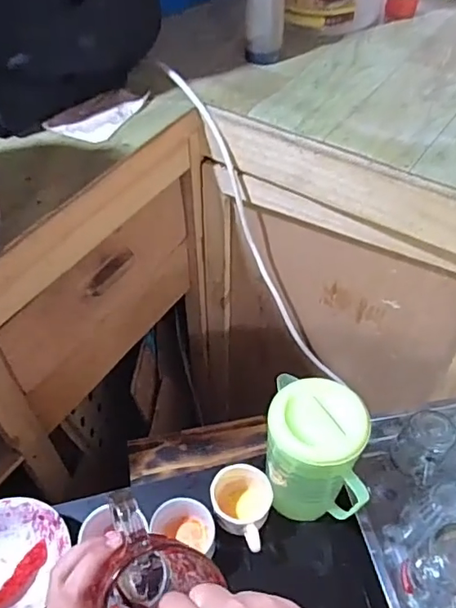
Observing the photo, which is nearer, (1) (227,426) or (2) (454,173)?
(2) (454,173)

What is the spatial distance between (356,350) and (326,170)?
34.8 centimetres

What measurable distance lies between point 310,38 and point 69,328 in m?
0.617

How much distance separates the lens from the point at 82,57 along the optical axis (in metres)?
0.811

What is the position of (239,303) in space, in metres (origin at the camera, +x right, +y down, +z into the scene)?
(0.021, 0.004, 1.052)

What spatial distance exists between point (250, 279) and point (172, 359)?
0.245 metres

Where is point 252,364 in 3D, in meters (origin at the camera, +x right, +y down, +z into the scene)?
(0.051, 0.135, 1.135)

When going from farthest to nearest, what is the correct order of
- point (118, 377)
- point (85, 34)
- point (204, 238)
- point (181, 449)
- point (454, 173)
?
point (118, 377) > point (204, 238) > point (181, 449) > point (85, 34) > point (454, 173)

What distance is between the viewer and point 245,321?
3.521ft

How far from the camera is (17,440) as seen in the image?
0.745 meters

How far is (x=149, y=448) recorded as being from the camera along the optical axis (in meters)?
0.875

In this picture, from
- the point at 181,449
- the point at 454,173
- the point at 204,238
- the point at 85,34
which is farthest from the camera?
the point at 204,238

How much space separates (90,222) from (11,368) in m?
0.222

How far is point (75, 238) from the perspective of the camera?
2.338 ft

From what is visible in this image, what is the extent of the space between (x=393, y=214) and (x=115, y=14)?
18.83 inches

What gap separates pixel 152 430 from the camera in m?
0.976

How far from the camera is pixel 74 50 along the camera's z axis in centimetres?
79.6

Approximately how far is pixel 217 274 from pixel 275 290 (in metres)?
0.139

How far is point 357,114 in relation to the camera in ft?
2.586

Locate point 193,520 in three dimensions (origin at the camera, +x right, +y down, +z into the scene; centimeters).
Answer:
(-4.6, 28.8, 66.6)

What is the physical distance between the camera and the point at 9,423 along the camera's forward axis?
0.723 metres

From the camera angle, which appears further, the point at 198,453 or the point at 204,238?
the point at 204,238

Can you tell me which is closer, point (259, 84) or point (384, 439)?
point (384, 439)
